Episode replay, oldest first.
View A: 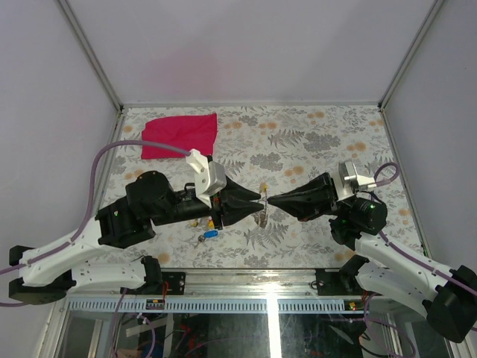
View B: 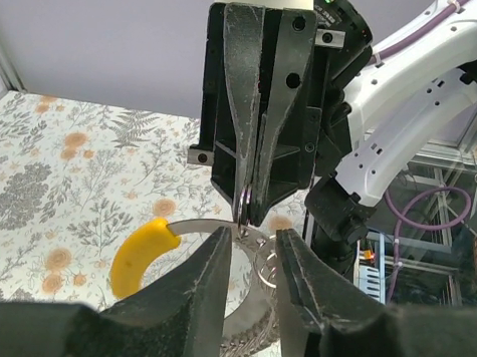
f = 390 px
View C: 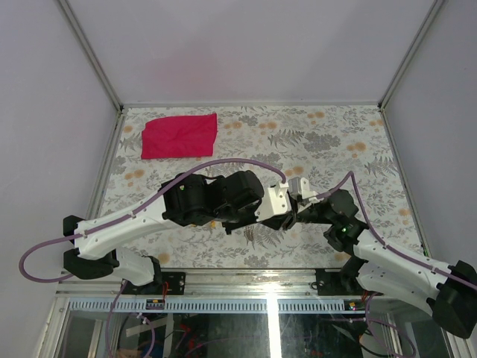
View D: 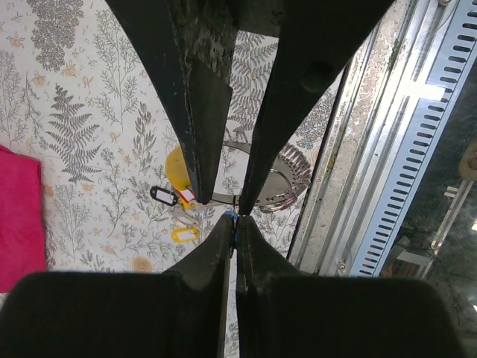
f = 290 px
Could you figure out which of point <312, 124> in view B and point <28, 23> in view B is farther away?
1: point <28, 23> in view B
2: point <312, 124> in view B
1
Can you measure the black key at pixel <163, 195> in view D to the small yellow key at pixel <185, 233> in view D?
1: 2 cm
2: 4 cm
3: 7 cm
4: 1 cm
3
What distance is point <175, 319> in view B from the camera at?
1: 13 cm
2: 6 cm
2
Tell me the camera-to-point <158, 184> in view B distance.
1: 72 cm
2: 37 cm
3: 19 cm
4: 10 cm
1
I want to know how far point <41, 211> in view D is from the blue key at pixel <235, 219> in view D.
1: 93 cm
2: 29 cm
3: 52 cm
3
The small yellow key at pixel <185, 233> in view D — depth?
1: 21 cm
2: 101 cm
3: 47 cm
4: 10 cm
3
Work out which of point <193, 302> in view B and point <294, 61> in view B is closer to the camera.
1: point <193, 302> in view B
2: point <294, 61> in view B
1
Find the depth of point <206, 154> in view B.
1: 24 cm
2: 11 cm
1
